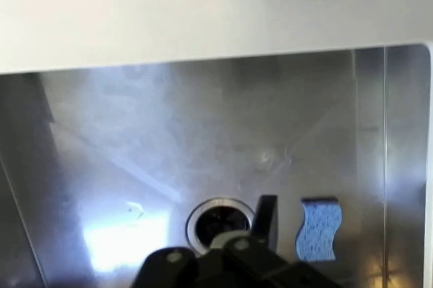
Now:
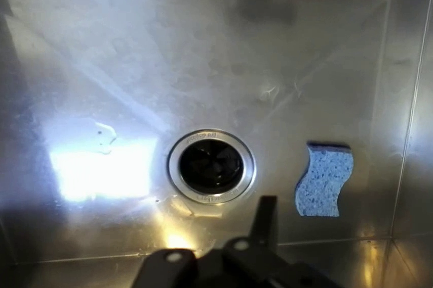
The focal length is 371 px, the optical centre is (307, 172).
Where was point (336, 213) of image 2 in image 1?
[332, 257]
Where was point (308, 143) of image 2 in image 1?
[302, 200]
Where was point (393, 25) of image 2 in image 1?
[358, 100]
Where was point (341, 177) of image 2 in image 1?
[333, 225]
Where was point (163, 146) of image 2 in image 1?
[181, 215]
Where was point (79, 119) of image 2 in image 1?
[113, 201]
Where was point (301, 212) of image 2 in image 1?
[302, 259]
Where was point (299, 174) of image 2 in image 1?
[297, 227]
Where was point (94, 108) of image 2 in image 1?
[125, 191]
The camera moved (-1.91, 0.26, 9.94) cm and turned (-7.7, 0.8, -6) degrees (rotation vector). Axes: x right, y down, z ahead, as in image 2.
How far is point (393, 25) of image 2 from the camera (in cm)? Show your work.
Same point in image 1: (358, 100)
Lens distortion: small
With the camera's turn undone = (358, 100) rotated by (7.7, -0.8, 6) degrees = (365, 53)
Shift in x = 365 - 393 = -28 px
Pixels from centre = 365 - 307 = 58 px
Depth = (focal length * move right - pixels from centre * move ahead) / shift = (371 * (-1.91) - 58 * 9.94) / (-28) = (-708.61 - 576.52) / (-28) = -1285.13 / (-28) = 45.9 cm
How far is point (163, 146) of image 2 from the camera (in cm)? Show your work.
Same point in image 1: (181, 215)
Lens distortion: small
With the camera's turn undone = (181, 215) rotated by (7.7, -0.8, 6) degrees = (175, 151)
Shift in x = 175 - 163 = 12 px
Pixels from centre = 175 - 307 = -132 px
Depth = (focal length * move right - pixels from centre * move ahead) / shift = (371 * (-1.91) - (-132) * 9.94) / 12 = (-708.61 - (-1312.08)) / 12 = 603.47 / 12 = 50.3 cm
